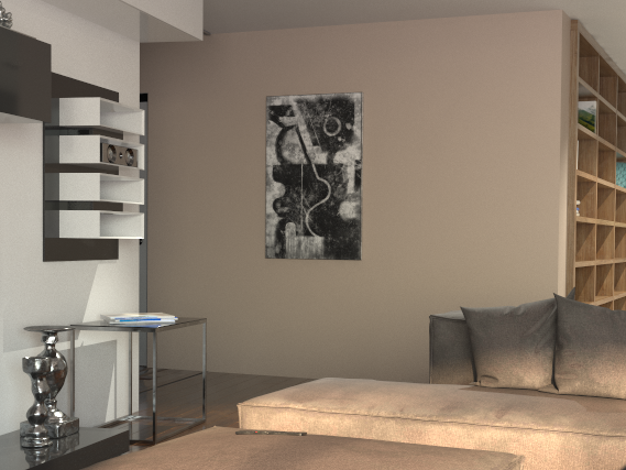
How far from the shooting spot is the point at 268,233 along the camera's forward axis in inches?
279

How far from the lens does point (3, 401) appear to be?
4.48 metres

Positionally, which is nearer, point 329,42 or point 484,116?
point 484,116

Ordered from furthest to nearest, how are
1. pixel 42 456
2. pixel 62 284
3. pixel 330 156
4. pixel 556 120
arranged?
pixel 330 156
pixel 556 120
pixel 62 284
pixel 42 456

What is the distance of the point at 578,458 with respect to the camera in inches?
120

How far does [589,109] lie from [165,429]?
404 cm

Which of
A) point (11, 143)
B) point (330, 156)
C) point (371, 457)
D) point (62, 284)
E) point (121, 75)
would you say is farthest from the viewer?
point (330, 156)

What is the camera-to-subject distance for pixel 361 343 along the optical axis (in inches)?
267

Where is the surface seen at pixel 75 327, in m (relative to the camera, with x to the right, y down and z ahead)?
(-1.06, 0.42, 4.49)

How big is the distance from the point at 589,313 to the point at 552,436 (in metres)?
0.66

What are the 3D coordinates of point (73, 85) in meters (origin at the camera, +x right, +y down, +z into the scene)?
(-1.17, -0.74, 5.00)

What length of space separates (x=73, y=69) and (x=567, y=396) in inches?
117

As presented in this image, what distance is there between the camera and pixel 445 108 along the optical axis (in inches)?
257

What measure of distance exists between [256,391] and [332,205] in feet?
4.64

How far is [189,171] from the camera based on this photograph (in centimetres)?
742

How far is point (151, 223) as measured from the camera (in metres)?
7.57

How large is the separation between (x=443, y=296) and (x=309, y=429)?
10.3ft

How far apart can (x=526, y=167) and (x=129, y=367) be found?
9.15ft

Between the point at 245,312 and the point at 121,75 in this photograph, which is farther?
the point at 245,312

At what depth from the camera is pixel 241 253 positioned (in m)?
7.22

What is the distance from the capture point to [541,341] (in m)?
3.67

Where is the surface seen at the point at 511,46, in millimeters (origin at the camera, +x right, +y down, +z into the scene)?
(1305, -1240, 6315)
